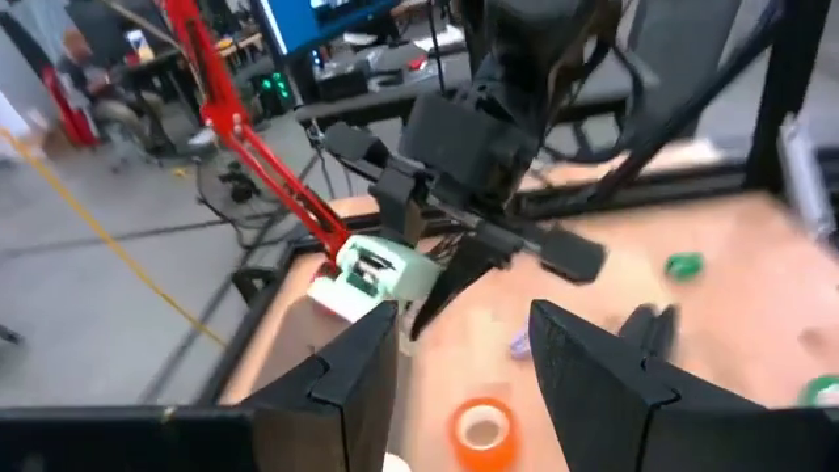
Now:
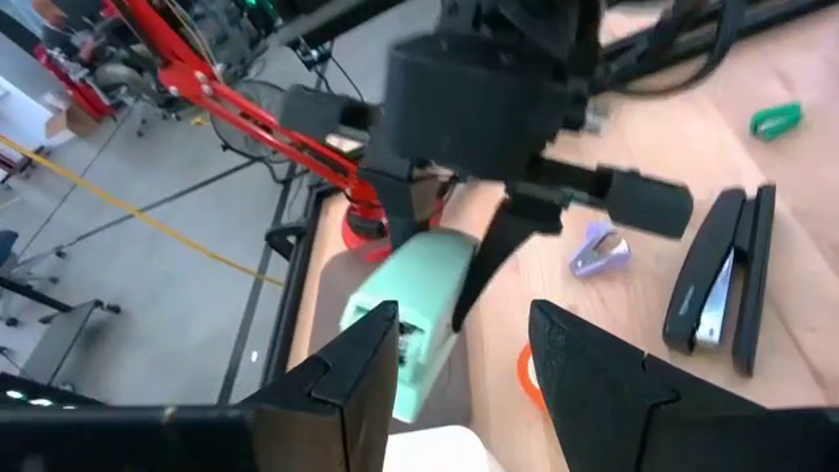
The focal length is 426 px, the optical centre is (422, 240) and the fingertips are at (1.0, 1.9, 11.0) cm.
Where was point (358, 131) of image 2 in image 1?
[375, 166]
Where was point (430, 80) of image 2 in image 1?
[441, 111]
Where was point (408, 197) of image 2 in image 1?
[402, 218]
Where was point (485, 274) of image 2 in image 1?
[444, 296]
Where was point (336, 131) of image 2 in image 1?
[357, 166]
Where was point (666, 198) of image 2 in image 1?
[587, 249]
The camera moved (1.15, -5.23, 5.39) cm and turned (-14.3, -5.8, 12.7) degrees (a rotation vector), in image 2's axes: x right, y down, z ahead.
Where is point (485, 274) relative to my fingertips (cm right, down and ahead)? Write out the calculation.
Match in image 1: (444, 296)
Lens distortion: small
With the camera's turn undone = (444, 296) rotated by (14.3, 5.8, -12.7) degrees = (488, 179)
Parallax in y = 179 - 274 = -95 px
Pixels from centre = 179 - 240 = -61 px
Depth = (focal length * move down - pixels from centre * move ahead) / parallax = (426 * (-5.23) - (-61) * 5.39) / (-95) = (-2227.98 - (-328.79)) / (-95) = -1899.19 / (-95) = 20.0 cm
Right of the camera = (x - centre x) * depth / focal length = (485 - 422) * 20.0 / 426 = 3.0 cm
Down from the camera = (y - centre y) * depth / focal length = (274 - 240) * 20.0 / 426 = 1.6 cm
From the fingertips = (right, down, depth) - fingertips = (3.0, 1.6, 20.0) - (1.0, 1.9, 11.0) = (2.0, -0.3, 9.0) cm
Between the fingers? no
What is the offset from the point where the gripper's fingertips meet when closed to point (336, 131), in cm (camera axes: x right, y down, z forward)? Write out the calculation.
Match in image 1: (357, 166)
Lens distortion: small
With the camera's turn undone = (357, 166) rotated by (14.3, 5.8, -12.7) degrees = (370, 64)
Parallax in y = 64 - 131 = -67 px
Pixels from centre = 64 - 240 = -176 px
Depth = (focal length * move down - pixels from centre * move ahead) / parallax = (426 * (-5.23) - (-176) * 5.39) / (-67) = (-2227.98 - (-948.64)) / (-67) = -1279.34 / (-67) = 19.1 cm
Right of the camera = (x - centre x) * depth / focal length = (336 - 422) * 19.1 / 426 = -3.9 cm
Down from the camera = (y - centre y) * depth / focal length = (131 - 240) * 19.1 / 426 = -4.9 cm
From the fingertips = (right, down, depth) - fingertips = (-3.9, -4.9, 19.1) - (1.0, 1.9, 11.0) = (-4.9, -6.8, 8.1) cm
Between the fingers? no
